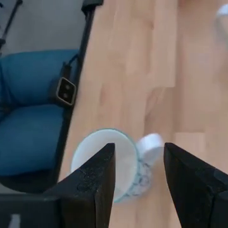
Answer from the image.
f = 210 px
- What is the projected distance from the fingertips to the blue-patterned mug at (128, 159) along the approach direction (inches)?
- ~3.5 in
- What side-to-side motion aligns the claw with the blue-patterned mug at (128, 159) (inches)?
- left by 0.2 in
